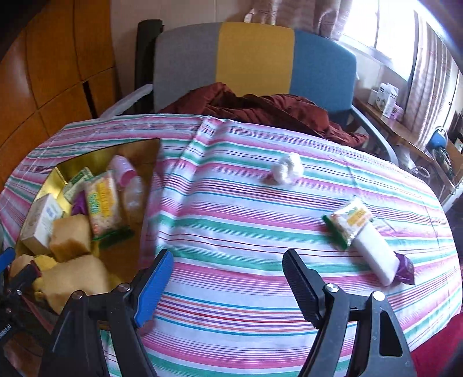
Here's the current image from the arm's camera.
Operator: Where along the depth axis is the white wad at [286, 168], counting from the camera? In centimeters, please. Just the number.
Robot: 26.3
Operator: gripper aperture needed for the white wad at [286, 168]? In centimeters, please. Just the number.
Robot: 4.1
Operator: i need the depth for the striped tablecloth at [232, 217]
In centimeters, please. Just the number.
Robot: 23.6
